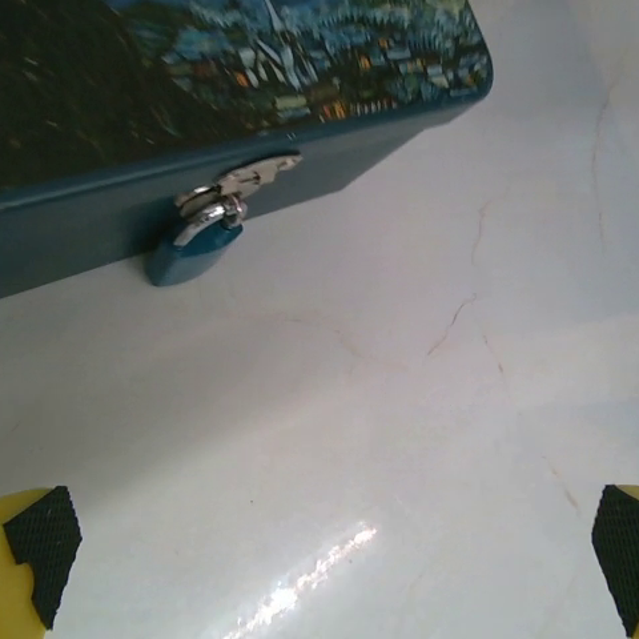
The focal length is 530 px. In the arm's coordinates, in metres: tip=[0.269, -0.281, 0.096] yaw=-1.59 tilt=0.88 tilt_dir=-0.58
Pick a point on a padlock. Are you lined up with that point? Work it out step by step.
Padlock: pixel (193, 253)
Where the gripper would land if lowered straight down: (190, 493)
Gap right in the picture ≈ -0.012 m
Gap up in the picture ≈ 0.065 m
Picture right, in the arm's axes = (cos(yaw), sin(yaw)) = (cos(-1.59), sin(-1.59)) = (-0.019, -1.000)
Picture up, in the arm's axes = (-sin(yaw), cos(yaw)) = (1.000, -0.019)
Move = gap right × picture right + gap up × picture up = -0.012 × (-0.019, -1.000) + 0.065 × (1.000, -0.019) = (0.065, 0.011) m
Goal = tip + move = (0.269, -0.281) + (0.065, 0.011) = (0.334, -0.270) m
Distance to move = √(0.065² + 0.011²) = 0.066 m
Lined up (within 0.02 m)? 0.066 ≥ 0.02, so no
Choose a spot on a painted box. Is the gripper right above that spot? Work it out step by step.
Painted box: pixel (31, 226)
Where the gripper would land if lowered straight down: (190, 493)
Gap right in the picture ≈ -0.053 m
Gap up in the picture ≈ 0.048 m
Picture right, in the arm's axes = (cos(yaw), sin(yaw)) = (cos(-1.59), sin(-1.59)) = (-0.019, -1.000)
Picture up, in the arm's axes = (-sin(yaw), cos(yaw)) = (1.000, -0.019)
Move = gap right × picture right + gap up × picture up = -0.053 × (-0.019, -1.000) + 0.048 × (1.000, -0.019) = (0.049, 0.052) m
Goal = tip + move = (0.269, -0.281) + (0.049, 0.052) = (0.318, -0.229) m
Distance to move = √(0.049² + 0.052²) = 0.071 m
Lined up (within 0.02 m)? 0.071 ≥ 0.02, so no
